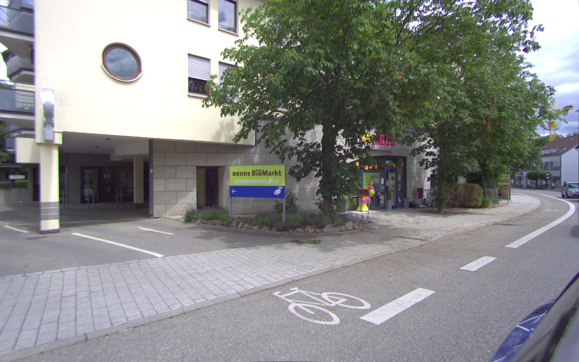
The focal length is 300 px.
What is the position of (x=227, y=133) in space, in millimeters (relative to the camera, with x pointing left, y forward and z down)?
(2370, 12228, -1749)

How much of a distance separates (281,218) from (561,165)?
83.6 metres

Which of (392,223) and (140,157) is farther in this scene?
(140,157)

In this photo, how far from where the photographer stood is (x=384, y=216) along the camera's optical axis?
1312 centimetres

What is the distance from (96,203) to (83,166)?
2.37 m

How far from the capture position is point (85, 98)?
9275mm

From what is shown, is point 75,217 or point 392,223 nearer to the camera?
point 392,223

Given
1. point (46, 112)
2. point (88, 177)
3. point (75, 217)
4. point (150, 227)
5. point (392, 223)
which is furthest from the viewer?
point (88, 177)

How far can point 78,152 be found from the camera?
734 inches

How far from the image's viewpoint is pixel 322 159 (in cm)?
946

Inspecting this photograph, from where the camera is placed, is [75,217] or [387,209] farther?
[387,209]

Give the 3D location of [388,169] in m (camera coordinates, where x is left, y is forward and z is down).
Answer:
(-5.77, 16.72, -0.45)

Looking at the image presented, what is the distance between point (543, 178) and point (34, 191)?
97.9 metres

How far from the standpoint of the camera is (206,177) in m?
15.8

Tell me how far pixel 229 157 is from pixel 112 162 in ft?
37.8

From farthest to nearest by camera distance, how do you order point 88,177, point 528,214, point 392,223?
point 88,177
point 528,214
point 392,223

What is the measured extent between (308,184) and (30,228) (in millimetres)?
10478

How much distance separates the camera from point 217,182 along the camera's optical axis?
14.7 metres

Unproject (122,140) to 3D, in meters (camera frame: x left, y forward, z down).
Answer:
(6.73, 12.36, -1.48)

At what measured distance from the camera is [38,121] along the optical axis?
8.60m

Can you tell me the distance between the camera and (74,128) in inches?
358

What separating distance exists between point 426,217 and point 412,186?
5008mm

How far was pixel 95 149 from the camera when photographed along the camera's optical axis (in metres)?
16.4
